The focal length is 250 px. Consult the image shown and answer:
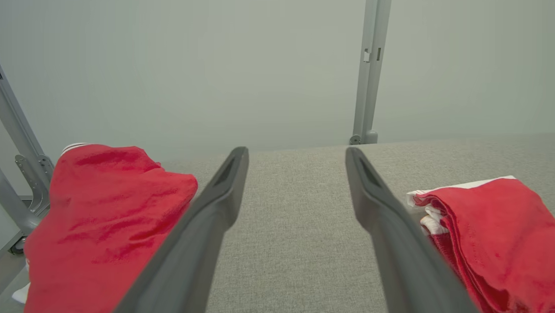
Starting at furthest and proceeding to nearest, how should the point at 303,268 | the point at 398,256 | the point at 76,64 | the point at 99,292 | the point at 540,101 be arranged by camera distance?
the point at 540,101, the point at 76,64, the point at 303,268, the point at 99,292, the point at 398,256

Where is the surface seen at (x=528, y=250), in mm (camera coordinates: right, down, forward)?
(233, 88, 211)

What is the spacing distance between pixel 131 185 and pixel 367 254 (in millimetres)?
270

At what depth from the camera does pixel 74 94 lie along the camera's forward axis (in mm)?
671

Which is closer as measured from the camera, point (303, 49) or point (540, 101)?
point (303, 49)

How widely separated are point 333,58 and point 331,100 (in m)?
0.12

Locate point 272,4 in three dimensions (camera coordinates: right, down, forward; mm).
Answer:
(-11, -371, 576)

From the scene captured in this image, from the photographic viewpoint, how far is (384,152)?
43.5 centimetres

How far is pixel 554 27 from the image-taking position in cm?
61.8

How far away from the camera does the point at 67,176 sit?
0.30 metres

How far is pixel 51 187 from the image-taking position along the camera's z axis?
302mm

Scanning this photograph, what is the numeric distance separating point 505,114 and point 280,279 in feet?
3.14

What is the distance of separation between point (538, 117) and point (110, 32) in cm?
134.4

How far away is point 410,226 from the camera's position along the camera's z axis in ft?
0.22

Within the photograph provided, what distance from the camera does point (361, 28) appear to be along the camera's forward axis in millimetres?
611

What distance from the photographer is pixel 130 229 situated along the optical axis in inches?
10.36

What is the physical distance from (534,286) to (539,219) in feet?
0.31

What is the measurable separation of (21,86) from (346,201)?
34.87 inches

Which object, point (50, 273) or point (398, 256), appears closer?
point (398, 256)

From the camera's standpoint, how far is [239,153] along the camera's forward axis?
0.322 feet

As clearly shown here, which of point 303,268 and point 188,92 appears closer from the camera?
point 303,268

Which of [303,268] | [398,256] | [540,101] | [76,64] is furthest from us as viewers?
[540,101]

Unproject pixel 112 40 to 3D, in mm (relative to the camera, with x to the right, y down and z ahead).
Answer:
(-415, -291, 605)
